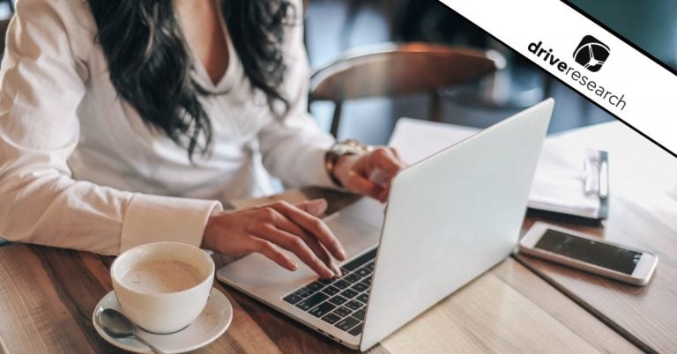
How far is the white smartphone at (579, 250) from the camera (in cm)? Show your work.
Opposite edges: (524, 235), (654, 272)
True size across the line of sight ≈ 20.3 cm
Size in pixels = √((654 - 524)² + (272 - 235)²) = 135 px
Focal length ≈ 740 px
Distance = focal length × true size / size in pixels = 740 × 20.3 / 135 = 111.3 cm
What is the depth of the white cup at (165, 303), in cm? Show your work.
Opposite edges: (110, 273), (215, 273)
True size across the line of sight ≈ 11.9 cm
Size in pixels = 215 - 110 = 105 px
Distance = focal length × true size / size in pixels = 740 × 11.9 / 105 = 83.9 cm
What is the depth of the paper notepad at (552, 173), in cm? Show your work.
Opposite edges: (388, 142), (609, 181)
True size across the line of sight ≈ 40.5 cm
Size in pixels = √((609 - 388)² + (181 - 142)²) = 224 px
Distance = focal length × true size / size in pixels = 740 × 40.5 / 224 = 133.8 cm
